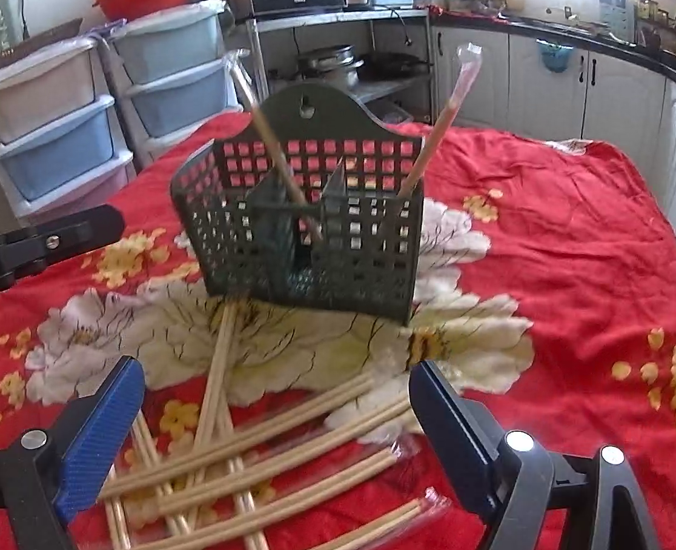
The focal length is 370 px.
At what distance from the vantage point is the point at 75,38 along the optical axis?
1.854ft

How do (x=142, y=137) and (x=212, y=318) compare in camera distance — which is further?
(x=142, y=137)

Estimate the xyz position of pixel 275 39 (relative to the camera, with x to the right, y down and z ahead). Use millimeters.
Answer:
(-233, -1016, 1358)

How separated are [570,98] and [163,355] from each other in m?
1.876

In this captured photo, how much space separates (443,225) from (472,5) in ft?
6.945

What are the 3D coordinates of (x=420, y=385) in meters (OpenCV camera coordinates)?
(0.026, 0.034, 0.110)

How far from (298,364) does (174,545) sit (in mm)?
143

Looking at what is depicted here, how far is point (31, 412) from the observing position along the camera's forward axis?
8.12 inches

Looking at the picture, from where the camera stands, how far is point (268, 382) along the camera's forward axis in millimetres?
239

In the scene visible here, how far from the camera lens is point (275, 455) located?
197 millimetres

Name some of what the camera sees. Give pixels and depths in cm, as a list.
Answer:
- red floral cloth (583,254): 30.3 cm
- black utensil caddy (311,229): 24.1 cm

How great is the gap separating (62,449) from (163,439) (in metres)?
0.166

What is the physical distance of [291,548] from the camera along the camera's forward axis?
15.6 cm

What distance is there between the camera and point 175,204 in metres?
0.250

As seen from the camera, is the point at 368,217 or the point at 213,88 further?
the point at 213,88

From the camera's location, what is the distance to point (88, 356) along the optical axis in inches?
10.07

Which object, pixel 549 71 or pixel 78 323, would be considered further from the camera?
pixel 549 71

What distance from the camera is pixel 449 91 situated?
5.759ft
